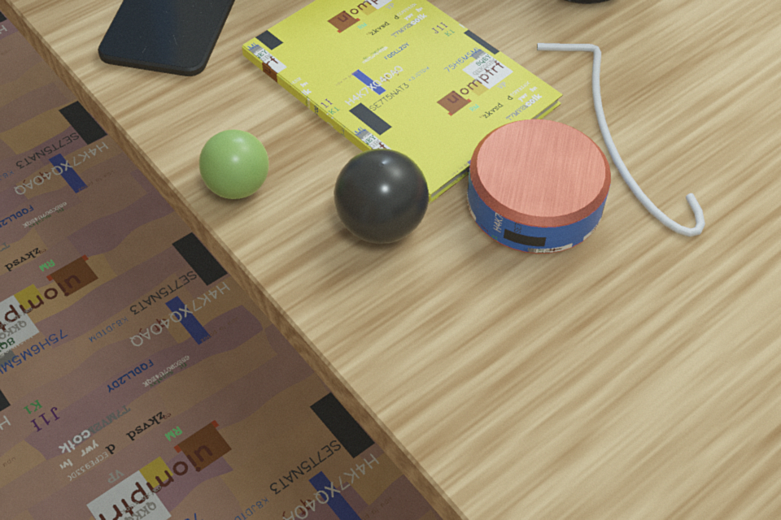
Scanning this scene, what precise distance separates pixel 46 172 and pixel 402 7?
1.03 metres

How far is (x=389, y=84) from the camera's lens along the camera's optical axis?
719 millimetres

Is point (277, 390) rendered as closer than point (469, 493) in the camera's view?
No

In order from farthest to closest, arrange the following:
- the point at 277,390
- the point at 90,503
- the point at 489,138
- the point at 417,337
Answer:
the point at 277,390 > the point at 90,503 > the point at 489,138 > the point at 417,337

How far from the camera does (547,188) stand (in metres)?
0.63

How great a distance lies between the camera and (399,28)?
29.57 inches

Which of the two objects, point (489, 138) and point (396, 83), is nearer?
point (489, 138)

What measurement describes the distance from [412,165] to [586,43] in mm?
207

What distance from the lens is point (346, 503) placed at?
1.33 metres

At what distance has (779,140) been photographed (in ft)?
2.31

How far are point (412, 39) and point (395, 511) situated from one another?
743 millimetres

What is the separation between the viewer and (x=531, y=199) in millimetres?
628

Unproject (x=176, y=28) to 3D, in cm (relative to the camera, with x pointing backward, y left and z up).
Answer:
(-75.1, 15.0, 16.2)

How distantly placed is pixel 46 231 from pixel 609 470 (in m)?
1.19

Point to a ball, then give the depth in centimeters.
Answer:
(381, 196), 60.9 centimeters

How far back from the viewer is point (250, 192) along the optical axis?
0.66m

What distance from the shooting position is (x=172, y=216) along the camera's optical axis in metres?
1.59

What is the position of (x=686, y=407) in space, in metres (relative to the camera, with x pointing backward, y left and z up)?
(-0.588, -0.162, -0.081)
